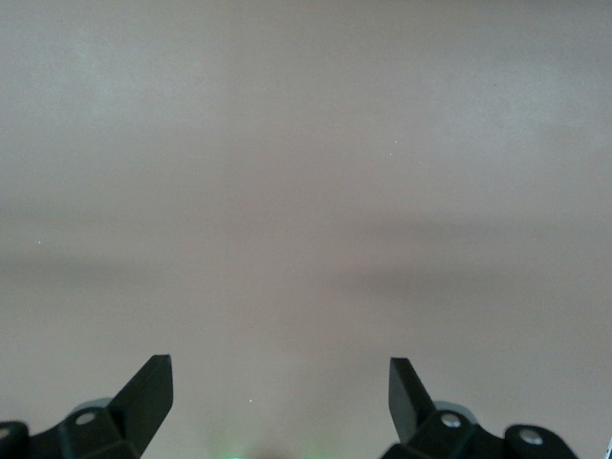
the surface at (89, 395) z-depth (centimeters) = 61.6
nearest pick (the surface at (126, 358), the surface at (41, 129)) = surface at (41, 129)
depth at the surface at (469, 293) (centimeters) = 60.4
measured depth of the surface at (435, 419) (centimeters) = 10.6
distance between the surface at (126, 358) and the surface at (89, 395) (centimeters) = 9.8
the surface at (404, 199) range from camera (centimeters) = 56.3
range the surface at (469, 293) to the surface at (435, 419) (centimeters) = 54.9
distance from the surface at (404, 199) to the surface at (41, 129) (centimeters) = 53.0
